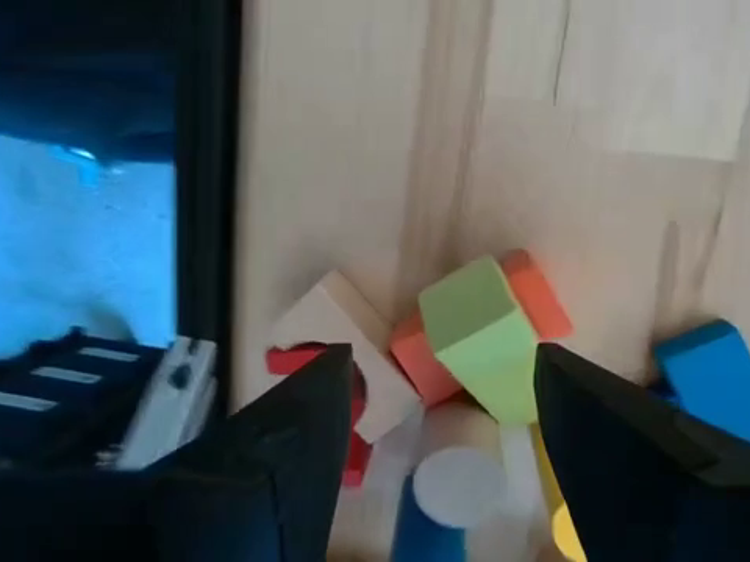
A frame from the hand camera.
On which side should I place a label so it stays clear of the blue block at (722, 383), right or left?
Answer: left
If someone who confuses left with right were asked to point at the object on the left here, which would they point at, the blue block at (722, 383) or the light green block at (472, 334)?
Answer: the blue block
